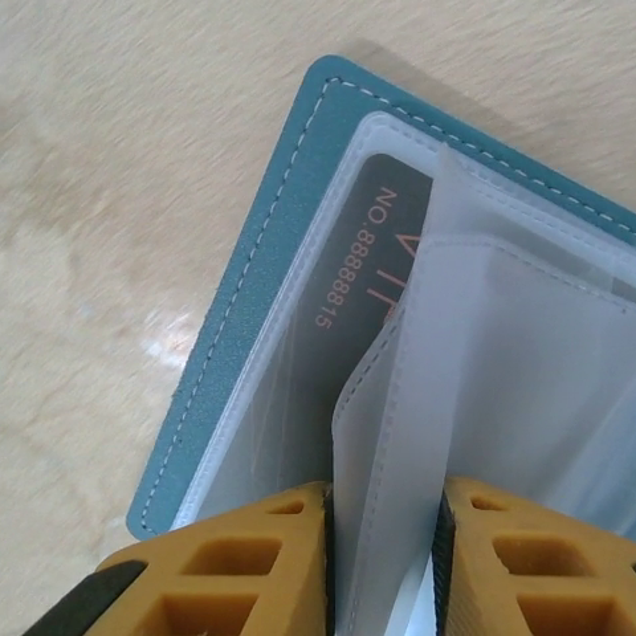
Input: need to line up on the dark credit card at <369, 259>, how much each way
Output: 4 mm to the left / 40 mm up
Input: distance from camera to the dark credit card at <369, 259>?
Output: roughly 91 mm
